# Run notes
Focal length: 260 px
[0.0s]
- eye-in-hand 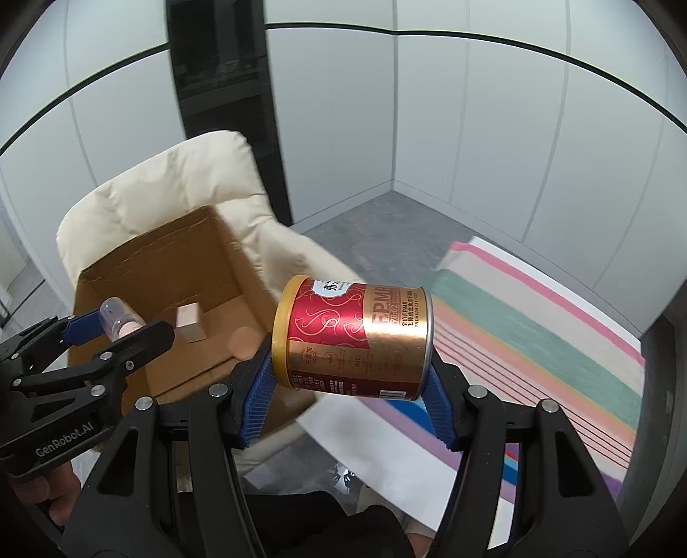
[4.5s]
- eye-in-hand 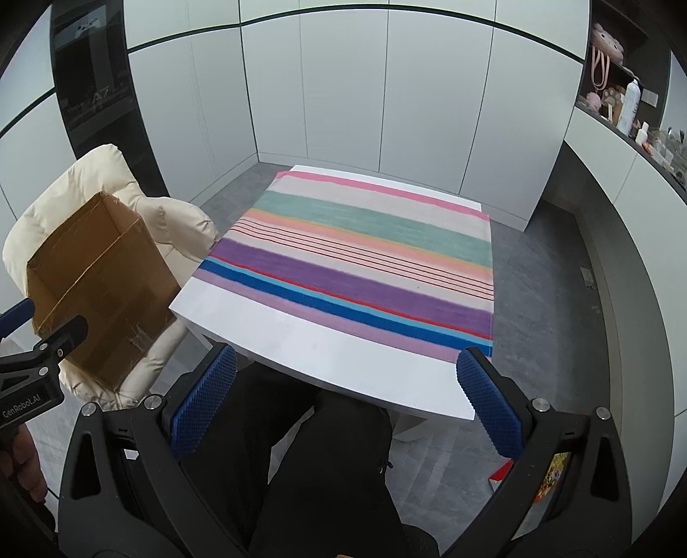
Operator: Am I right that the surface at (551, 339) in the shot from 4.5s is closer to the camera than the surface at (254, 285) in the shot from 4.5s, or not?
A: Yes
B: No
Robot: B
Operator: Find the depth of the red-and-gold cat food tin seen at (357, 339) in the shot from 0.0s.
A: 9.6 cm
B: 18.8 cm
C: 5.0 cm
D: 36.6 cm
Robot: A
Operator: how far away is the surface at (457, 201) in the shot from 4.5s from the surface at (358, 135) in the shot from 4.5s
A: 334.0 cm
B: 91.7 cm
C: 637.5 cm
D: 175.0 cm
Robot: B
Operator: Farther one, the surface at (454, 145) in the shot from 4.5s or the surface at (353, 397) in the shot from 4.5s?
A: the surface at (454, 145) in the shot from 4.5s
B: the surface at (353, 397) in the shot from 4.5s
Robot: A
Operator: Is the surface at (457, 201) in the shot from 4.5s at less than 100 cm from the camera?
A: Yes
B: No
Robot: A
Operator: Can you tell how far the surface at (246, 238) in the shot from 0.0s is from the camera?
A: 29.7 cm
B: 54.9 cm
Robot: B
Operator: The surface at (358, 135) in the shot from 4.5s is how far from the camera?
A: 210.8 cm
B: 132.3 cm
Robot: B
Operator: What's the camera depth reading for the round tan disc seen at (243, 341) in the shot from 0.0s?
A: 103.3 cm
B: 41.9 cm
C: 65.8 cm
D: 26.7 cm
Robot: B
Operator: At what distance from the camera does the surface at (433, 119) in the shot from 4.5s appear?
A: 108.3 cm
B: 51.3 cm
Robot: A
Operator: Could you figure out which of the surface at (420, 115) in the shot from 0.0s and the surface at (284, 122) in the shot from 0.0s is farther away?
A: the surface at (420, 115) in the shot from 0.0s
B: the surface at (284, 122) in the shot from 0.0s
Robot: A
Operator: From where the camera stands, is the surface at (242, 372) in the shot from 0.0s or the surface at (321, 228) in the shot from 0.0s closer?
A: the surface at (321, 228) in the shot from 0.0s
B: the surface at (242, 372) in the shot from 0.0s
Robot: B
